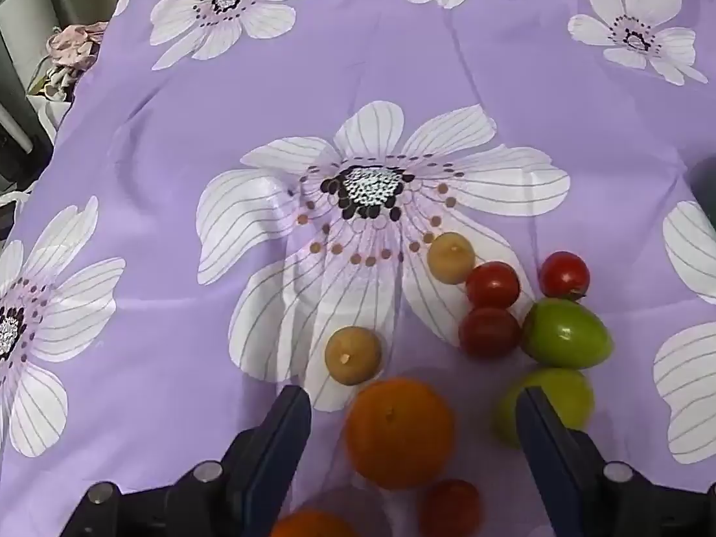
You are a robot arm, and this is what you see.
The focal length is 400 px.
> Poking the green fruit @ (565,335) so it moves toward the image's vertical centre line: left or right side?
right
> If I add a logo on one half, which half makes it overlap the green fruit @ (565,335), left or right?
right
> If a level laser beam moves upward across the image from its bottom, which of the green fruit @ (565,335) or the orange @ (400,431) does it cross first?
the orange
